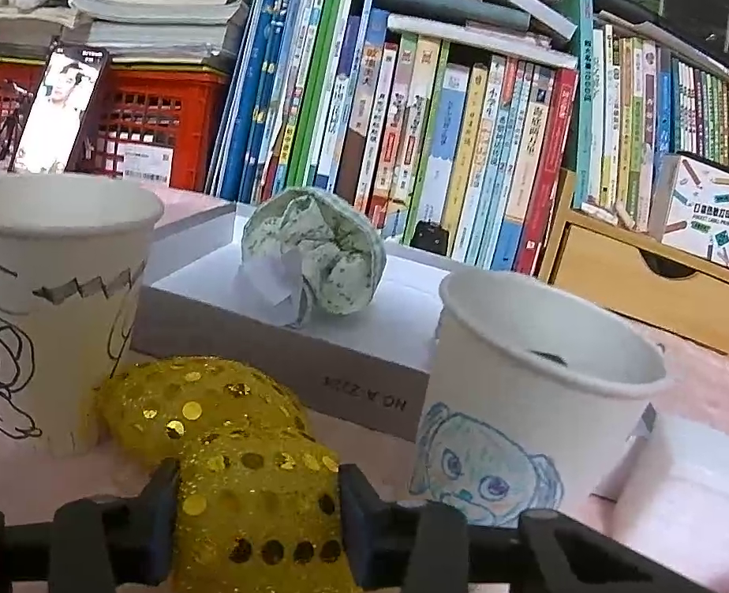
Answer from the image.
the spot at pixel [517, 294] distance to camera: 19.8 centimeters
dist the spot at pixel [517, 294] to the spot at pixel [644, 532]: 10.6 centimeters
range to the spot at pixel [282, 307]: 31.7 centimeters
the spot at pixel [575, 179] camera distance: 59.3 centimeters
